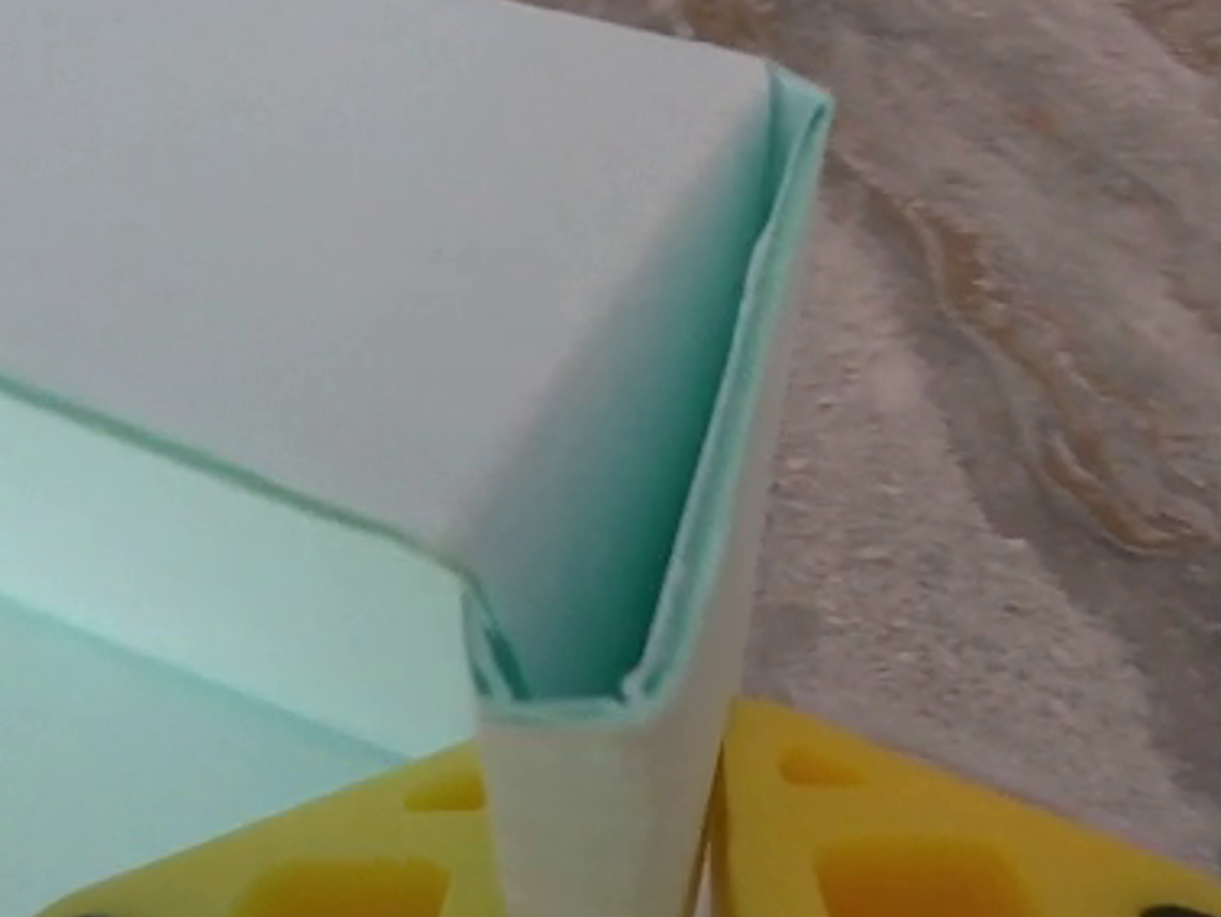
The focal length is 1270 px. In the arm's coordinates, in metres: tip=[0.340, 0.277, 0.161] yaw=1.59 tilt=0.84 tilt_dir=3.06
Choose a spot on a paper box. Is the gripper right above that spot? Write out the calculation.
Paper box: pixel (176, 379)
Where the gripper would land: (629, 779)
Offset right in the image ≈ -0.028 m
Offset up in the image ≈ 0.020 m
Image right, in the arm's axes = (cos(yaw), sin(yaw)) = (cos(1.59), sin(1.59)) = (-0.019, 1.000)
Image up, in the arm's axes = (-sin(yaw), cos(yaw)) = (-1.000, -0.019)
Move = offset right × image right + offset up × image up = -0.028 × (-0.019, 1.000) + 0.020 × (-1.000, -0.019) = (-0.019, -0.028) m
Target = tip + move = (0.340, 0.277) + (-0.019, -0.028) = (0.321, 0.249) m
Length of the move = √((-0.019)² + (-0.028)²) = 0.034 m
Lined up (within 0.02 m)? 0.034 ≥ 0.02, so no
